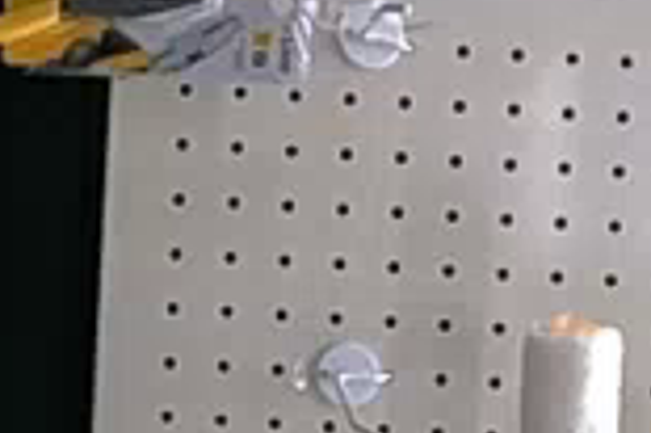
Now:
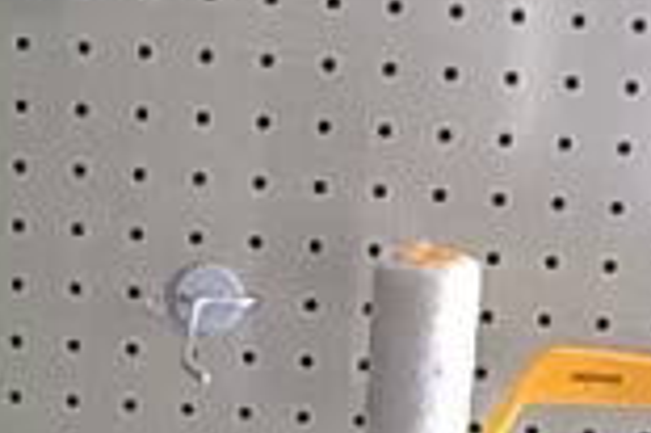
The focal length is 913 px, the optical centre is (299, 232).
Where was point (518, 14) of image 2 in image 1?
[623, 115]
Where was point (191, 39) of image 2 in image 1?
[333, 140]
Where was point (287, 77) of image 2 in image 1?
[419, 173]
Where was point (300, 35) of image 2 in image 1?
[430, 135]
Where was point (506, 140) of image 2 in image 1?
[615, 227]
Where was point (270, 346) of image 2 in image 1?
[404, 419]
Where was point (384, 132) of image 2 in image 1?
[506, 221]
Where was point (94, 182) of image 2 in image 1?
[243, 268]
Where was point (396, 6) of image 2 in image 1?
[515, 109]
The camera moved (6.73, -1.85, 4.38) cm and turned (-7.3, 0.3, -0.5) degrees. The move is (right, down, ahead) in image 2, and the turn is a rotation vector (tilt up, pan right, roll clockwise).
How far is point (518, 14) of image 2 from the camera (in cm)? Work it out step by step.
In image 1: (623, 115)
Lens distortion: small
With the camera's turn undone = (623, 115) rotated by (7.3, -0.3, 0.5) degrees = (627, -3)
Disparity in x = 627 - 518 = 109 px
Pixels from centre = 627 - 299 = 328 px
Depth = (focal length * move right - pixels from centre * move ahead) / disparity = (913 * 6.73 - 328 * 4.38) / 109 = (6144.49 - 1436.64) / 109 = 4707.85 / 109 = 43.2 cm
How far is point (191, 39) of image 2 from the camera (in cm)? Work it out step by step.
In image 1: (333, 140)
Lens distortion: small
With the camera's turn undone = (333, 140) rotated by (7.3, -0.3, 0.5) degrees = (330, 21)
Disparity in x = 330 - 191 = 139 px
Pixels from centre = 330 - 299 = 31 px
Depth = (focal length * move right - pixels from centre * move ahead) / disparity = (913 * 6.73 - 31 * 4.38) / 139 = (6144.49 - 135.78) / 139 = 6008.71 / 139 = 43.2 cm
